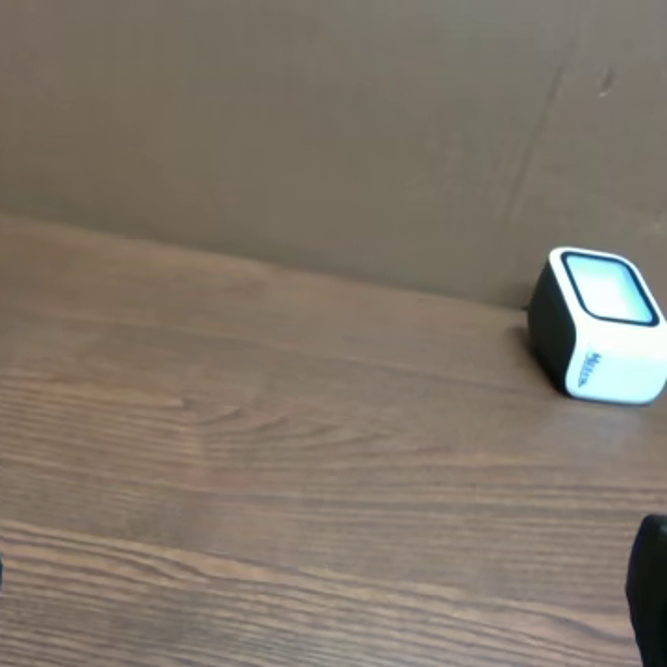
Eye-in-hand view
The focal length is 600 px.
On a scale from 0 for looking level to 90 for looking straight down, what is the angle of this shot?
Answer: 28 degrees.
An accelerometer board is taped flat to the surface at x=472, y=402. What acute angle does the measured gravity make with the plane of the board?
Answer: 90 degrees.
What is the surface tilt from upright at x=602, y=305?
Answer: 72 degrees.
